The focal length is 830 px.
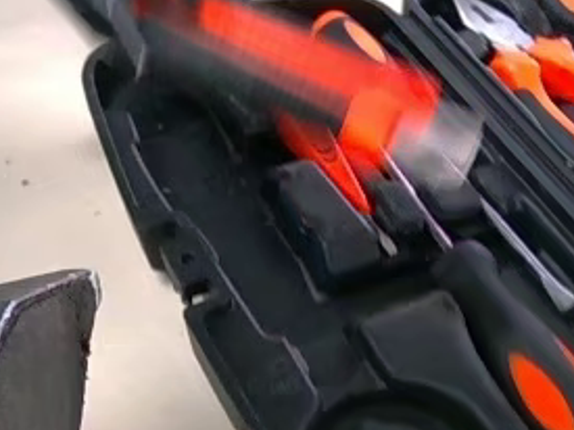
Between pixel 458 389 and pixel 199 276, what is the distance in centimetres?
8.7

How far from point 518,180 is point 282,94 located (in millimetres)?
99

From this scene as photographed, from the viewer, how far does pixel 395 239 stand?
0.285 m

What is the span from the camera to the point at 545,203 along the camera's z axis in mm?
295

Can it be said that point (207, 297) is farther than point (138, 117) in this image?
No

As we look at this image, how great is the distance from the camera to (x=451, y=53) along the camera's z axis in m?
0.348

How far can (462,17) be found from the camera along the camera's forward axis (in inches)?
14.75

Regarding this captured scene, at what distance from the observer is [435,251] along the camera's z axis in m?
0.285

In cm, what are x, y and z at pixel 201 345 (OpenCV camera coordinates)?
(-2.5, 3.8, 24.0)

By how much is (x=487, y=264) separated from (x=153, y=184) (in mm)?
118

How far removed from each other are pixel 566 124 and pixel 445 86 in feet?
0.166

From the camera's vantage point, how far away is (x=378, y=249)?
0.282 metres

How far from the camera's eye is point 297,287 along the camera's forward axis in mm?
279

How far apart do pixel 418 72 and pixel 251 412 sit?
17.8cm

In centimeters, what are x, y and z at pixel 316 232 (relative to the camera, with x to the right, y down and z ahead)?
(1.0, 0.6, 28.0)

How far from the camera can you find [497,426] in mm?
233

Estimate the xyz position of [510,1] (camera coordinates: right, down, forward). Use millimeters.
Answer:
(103, -99, 387)

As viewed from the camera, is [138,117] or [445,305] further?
[138,117]

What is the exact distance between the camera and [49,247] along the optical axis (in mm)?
295

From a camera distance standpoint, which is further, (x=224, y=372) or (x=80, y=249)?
(x=80, y=249)

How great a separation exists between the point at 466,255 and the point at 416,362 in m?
0.046
